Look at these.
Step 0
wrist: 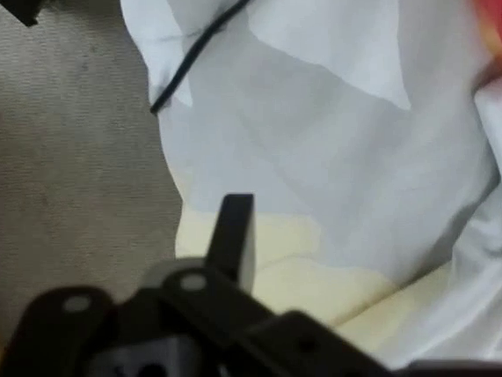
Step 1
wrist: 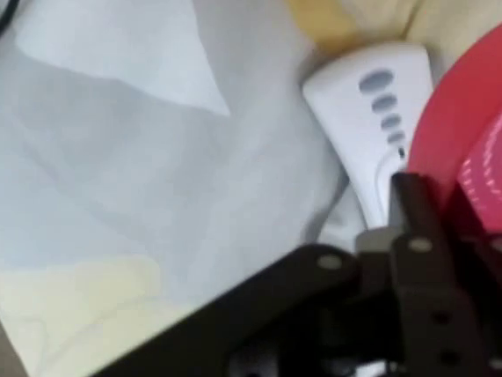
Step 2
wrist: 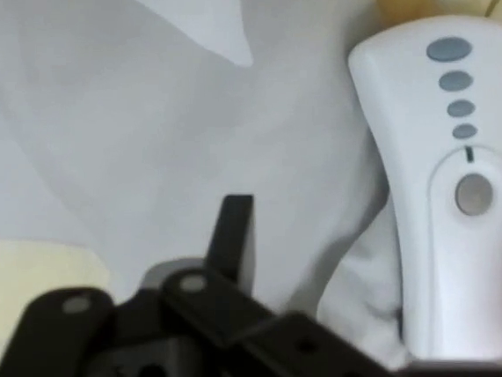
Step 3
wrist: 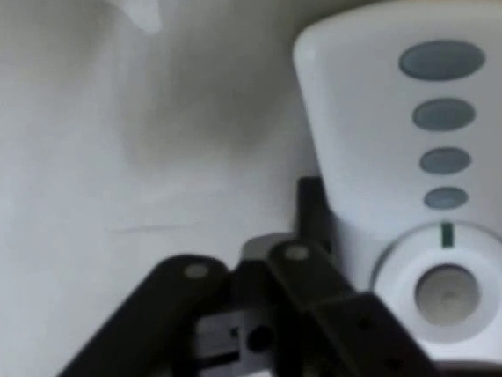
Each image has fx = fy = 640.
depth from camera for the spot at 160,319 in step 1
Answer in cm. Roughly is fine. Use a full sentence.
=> Looking through the camera, the spot at 160,319 in step 1 is about 37 cm away.
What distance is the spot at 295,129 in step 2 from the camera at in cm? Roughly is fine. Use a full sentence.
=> The spot at 295,129 in step 2 has a depth from the camera of 24 cm.
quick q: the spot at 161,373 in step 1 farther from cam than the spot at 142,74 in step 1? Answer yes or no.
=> no
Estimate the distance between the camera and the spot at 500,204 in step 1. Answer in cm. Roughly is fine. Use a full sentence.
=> The range from the camera to the spot at 500,204 in step 1 is 20 cm.
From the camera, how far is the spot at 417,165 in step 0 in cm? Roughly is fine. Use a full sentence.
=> By my estimate, the spot at 417,165 in step 0 is 37 cm from the camera.
